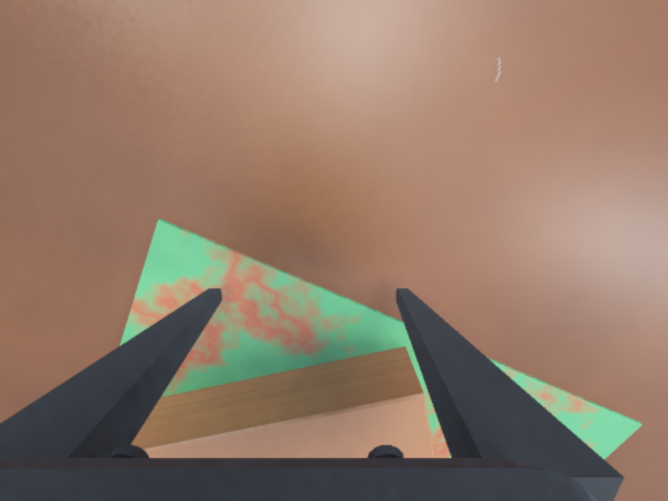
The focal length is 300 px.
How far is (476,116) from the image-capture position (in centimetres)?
11.9

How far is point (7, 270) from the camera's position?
0.135 m

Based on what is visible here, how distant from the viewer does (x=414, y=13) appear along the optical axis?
10.7 centimetres

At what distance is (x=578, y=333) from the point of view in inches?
6.13

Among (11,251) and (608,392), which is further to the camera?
(608,392)

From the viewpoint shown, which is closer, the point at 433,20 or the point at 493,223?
the point at 433,20

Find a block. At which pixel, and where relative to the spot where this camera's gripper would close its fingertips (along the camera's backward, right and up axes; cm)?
[298, 414], offset (-0.5, -0.5, -5.2)

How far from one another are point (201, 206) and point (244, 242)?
0.075ft

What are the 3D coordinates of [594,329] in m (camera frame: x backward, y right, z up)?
(-0.155, 0.134, -0.041)

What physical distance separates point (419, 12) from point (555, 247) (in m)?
0.114

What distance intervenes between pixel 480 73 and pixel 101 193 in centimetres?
15.8

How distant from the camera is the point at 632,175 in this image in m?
0.129

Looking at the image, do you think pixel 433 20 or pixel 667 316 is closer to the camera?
pixel 433 20

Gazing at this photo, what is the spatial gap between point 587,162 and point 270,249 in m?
0.140

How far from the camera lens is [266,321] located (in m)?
0.146

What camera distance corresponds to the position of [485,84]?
0.377ft

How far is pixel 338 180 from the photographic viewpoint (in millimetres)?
126

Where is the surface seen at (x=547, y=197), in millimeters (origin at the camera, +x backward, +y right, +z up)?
(-131, 93, 23)
